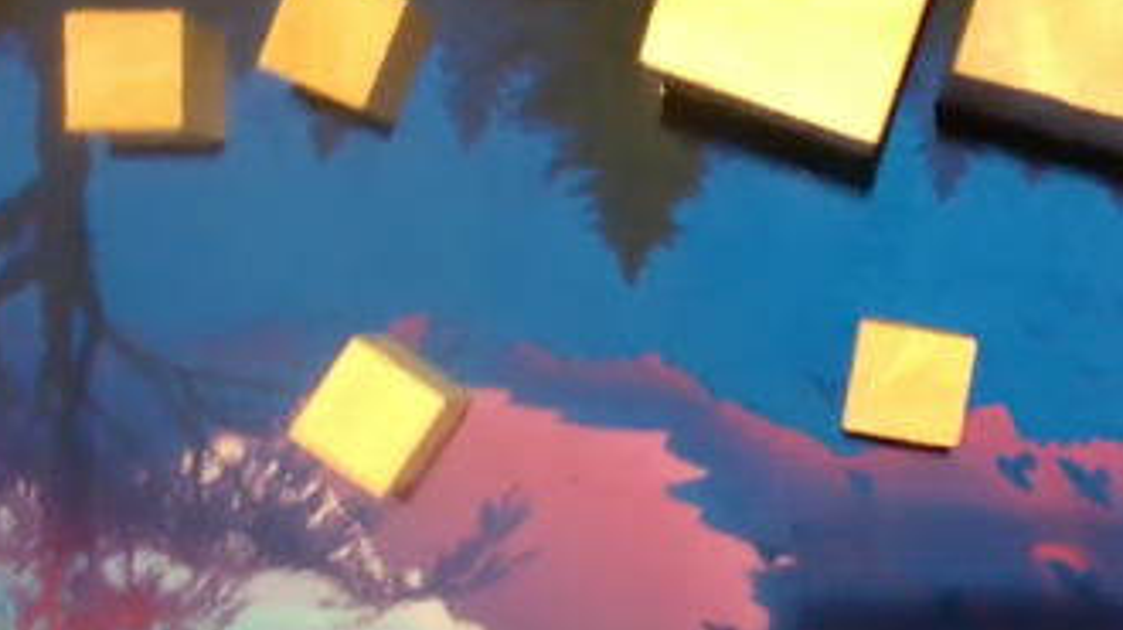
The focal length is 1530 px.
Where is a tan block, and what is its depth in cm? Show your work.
Location: (144, 56)
Opposite edges: (144, 11), (144, 141)
Span in the image = 141 − 11 = 130 px
Real span ≈ 3.3 cm
Distance = focal length × real span / span in the image = 1530 × 3.3 / 130 = 38.8 cm
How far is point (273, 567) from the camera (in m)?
0.43
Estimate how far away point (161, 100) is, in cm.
39.4
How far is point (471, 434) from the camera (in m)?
0.42
